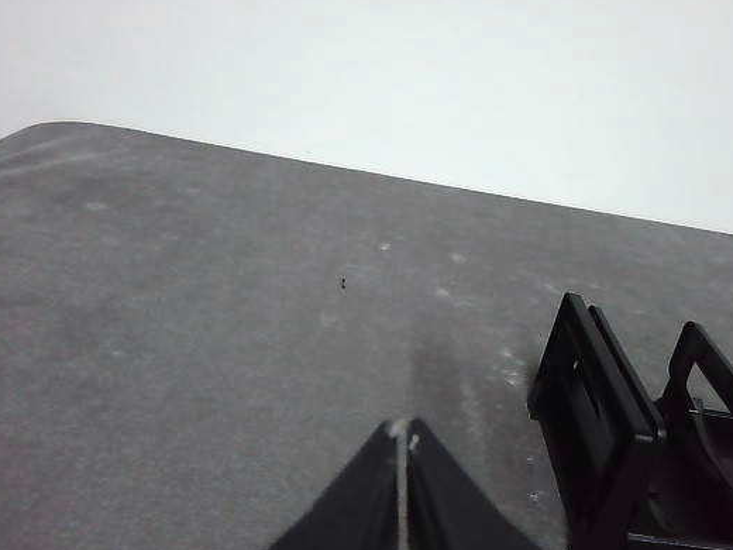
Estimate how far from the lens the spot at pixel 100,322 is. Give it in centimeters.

Estimated at 38.7 cm.

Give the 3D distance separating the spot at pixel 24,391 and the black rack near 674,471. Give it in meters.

That's roughly 0.334 m.

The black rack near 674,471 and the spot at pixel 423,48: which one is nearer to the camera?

It's the black rack near 674,471.

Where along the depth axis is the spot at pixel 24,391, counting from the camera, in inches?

12.8 in from the camera.

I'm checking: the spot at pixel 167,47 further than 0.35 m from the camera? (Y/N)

Y

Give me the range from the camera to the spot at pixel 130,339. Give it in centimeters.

Approximately 37.6 cm.

